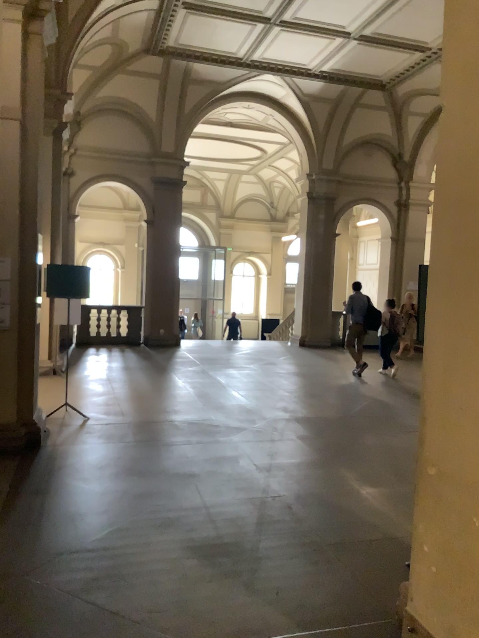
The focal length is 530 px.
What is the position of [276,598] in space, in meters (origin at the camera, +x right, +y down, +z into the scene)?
(0.20, 1.52, 2.84)

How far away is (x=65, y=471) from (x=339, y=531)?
7.57 ft

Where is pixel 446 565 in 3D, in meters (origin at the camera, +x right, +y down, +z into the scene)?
(0.84, 1.03, 2.16)

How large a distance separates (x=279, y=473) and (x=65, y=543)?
77.3 inches

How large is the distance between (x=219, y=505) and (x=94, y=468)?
1.27 metres

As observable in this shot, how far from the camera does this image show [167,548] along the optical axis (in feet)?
10.8

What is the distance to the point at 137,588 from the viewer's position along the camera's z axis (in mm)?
2861

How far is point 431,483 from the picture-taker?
7.43 feet

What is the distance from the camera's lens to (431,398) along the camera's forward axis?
231 cm

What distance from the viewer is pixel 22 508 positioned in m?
3.74

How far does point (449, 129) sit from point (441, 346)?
0.91 metres

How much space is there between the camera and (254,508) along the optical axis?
12.9 feet

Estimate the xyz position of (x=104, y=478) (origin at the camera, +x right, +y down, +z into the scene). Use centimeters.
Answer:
(-110, 137, 438)

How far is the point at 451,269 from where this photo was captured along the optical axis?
221cm

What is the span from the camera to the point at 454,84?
221cm

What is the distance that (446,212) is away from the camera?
227 cm
